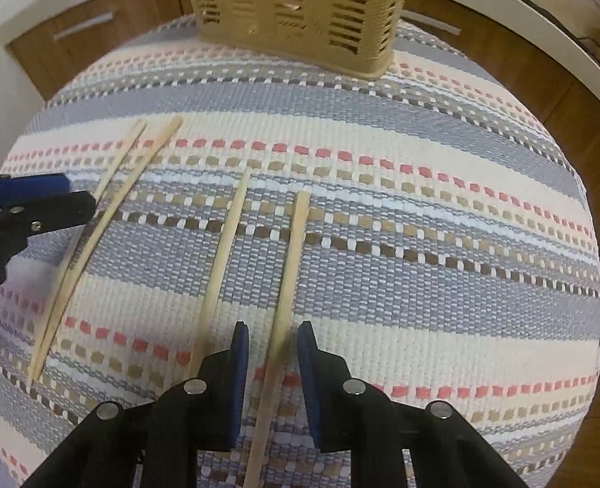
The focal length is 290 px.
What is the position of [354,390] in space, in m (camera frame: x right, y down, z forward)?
(0.015, 0.038, 0.068)

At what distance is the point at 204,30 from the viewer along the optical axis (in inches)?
8.34

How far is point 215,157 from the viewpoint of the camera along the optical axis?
16.4 centimetres

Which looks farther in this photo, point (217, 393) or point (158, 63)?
point (158, 63)

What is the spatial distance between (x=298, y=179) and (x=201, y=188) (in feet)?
0.18

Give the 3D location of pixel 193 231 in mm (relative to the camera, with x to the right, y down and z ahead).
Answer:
(-56, -7, 145)

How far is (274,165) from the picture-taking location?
0.532 ft

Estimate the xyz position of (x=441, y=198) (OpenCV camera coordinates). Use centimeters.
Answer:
(8.7, -2.9, 15.9)

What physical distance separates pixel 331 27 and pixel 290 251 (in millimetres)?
167

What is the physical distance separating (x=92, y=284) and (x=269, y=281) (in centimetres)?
10.3

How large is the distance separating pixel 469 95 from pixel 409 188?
0.14 m

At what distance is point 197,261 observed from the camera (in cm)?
13.9

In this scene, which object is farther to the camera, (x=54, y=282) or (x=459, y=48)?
(x=459, y=48)

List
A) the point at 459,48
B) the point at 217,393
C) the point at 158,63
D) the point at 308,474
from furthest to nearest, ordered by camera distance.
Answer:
1. the point at 459,48
2. the point at 158,63
3. the point at 308,474
4. the point at 217,393

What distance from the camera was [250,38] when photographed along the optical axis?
0.20 meters

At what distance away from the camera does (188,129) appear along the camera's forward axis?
0.17 metres

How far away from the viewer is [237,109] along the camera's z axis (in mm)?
181

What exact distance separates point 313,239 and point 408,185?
69 millimetres

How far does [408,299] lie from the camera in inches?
5.36

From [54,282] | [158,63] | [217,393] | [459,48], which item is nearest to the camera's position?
[217,393]

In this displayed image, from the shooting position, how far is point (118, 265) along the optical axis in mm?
137

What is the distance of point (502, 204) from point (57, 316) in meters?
0.30
